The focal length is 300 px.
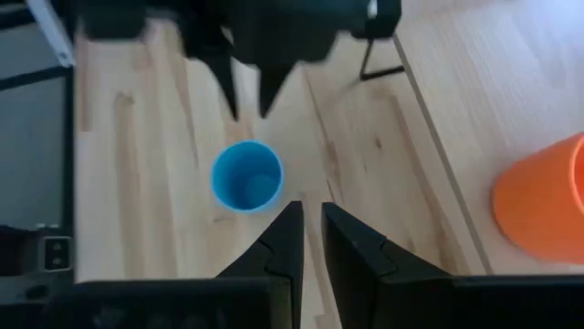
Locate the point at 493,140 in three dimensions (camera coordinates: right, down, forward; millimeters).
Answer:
(182, -21, 265)

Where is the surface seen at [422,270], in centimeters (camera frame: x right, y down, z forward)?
(2.8, 2.2, 6.2)

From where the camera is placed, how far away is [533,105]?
271mm

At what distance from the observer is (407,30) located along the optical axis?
0.303m

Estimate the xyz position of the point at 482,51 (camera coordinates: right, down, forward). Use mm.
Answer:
(190, -111, 290)

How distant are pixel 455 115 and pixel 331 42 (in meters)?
0.192

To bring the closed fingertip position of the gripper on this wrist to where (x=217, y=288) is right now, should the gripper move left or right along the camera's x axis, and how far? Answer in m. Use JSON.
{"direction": "left", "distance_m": 0.019}

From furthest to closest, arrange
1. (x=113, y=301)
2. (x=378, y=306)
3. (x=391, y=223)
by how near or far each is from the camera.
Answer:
1. (x=391, y=223)
2. (x=378, y=306)
3. (x=113, y=301)

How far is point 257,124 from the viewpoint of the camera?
44.8cm

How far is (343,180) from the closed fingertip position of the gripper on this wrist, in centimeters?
31.3

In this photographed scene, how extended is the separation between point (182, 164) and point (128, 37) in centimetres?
30.3

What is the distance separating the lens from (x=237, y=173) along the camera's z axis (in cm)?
38.6

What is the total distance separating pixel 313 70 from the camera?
0.468m

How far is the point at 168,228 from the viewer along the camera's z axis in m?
0.411

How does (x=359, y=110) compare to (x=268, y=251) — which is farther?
(x=359, y=110)

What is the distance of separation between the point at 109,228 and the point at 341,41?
17.65 inches

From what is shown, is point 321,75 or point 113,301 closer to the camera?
point 113,301

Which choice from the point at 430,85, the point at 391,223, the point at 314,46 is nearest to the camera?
the point at 314,46

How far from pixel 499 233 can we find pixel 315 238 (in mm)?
211

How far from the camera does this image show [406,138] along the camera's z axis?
426 mm

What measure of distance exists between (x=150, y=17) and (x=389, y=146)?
350 millimetres

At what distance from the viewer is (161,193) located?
0.427 m

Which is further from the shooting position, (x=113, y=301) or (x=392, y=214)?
(x=392, y=214)

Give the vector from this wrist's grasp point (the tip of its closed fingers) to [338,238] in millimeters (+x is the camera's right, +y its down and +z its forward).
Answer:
(4, 3, -22)

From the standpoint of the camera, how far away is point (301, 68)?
1.539 feet

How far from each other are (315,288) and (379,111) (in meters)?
0.263

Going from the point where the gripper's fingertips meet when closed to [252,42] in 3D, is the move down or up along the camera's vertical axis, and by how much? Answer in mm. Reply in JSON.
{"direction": "up", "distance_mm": 72}
